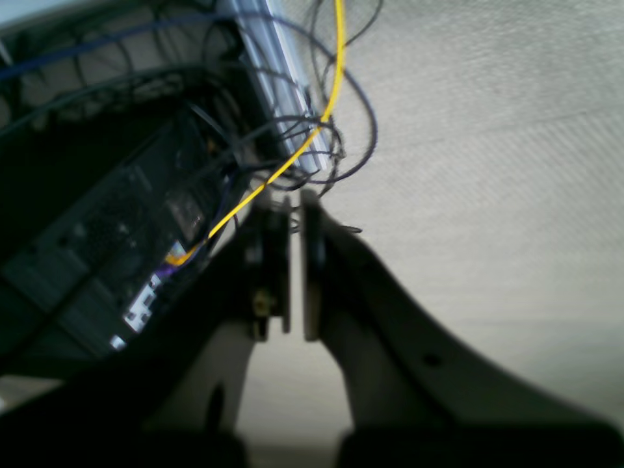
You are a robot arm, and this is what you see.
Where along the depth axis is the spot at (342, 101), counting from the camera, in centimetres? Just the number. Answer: 57.5
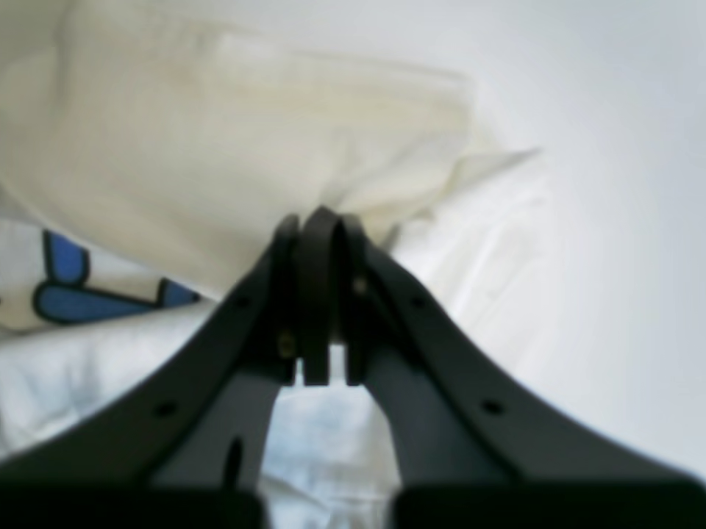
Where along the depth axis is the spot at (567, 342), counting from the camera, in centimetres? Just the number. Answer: 18.2
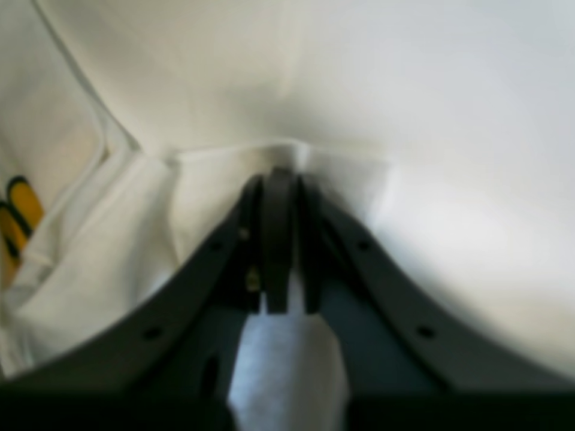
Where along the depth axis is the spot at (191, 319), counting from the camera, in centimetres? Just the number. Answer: 6.1
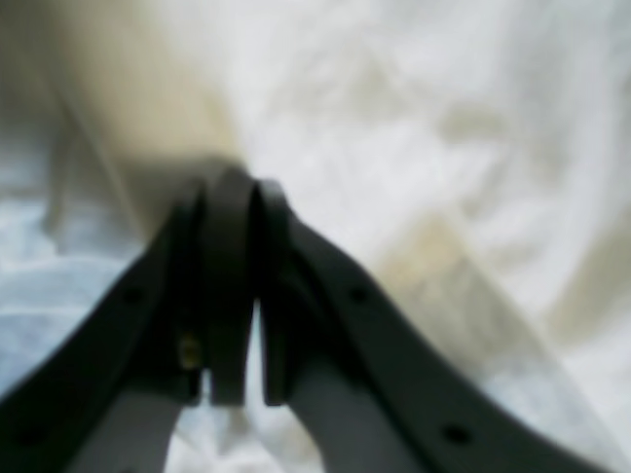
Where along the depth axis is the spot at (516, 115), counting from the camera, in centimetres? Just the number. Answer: 14.3
